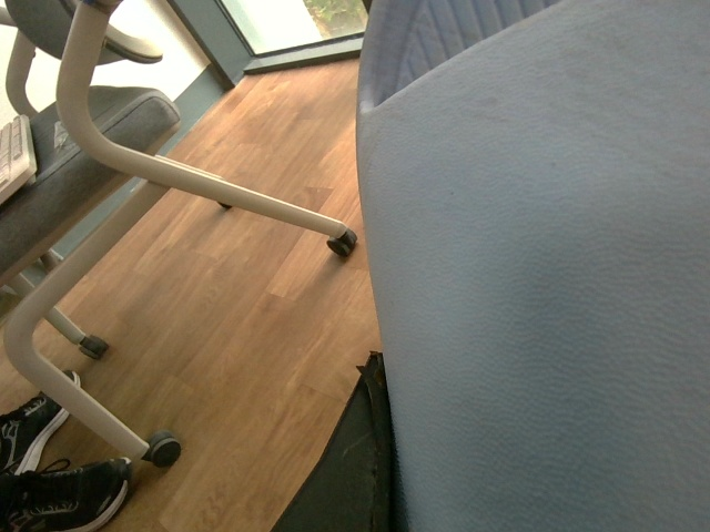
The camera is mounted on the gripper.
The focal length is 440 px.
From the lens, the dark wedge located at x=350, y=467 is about 6.5 cm away.
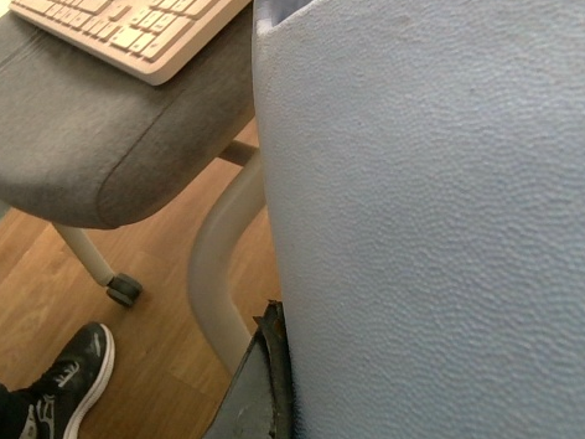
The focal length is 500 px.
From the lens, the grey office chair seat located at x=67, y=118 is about 36.1 cm away.
